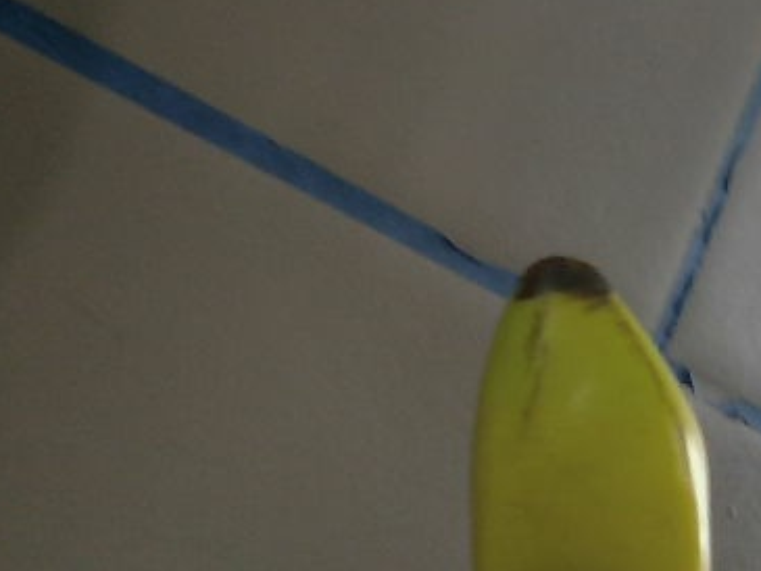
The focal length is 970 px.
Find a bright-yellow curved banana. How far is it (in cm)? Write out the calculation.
Pixel: (591, 532)
Edges: (473, 468), (704, 464)
Size in pixels = √((704 - 473)² + (468 - 464)²) = 231 px
True size ≈ 3.1 cm
Depth = focal length × true size / size in pixels = 970 × 3.1 / 231 = 13.0 cm
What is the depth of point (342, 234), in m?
0.318
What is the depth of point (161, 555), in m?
0.298
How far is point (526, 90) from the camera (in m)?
0.351
